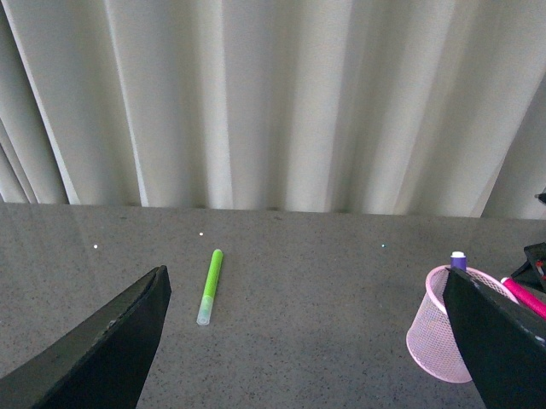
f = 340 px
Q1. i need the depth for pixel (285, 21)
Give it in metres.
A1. 0.493 m

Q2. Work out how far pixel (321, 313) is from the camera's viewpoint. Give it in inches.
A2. 17.5 in

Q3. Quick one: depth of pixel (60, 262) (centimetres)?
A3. 51.0 cm

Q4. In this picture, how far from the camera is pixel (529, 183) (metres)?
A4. 0.647 m

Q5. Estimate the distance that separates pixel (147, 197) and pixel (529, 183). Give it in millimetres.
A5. 727 mm

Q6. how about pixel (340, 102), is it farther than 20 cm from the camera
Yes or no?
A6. yes

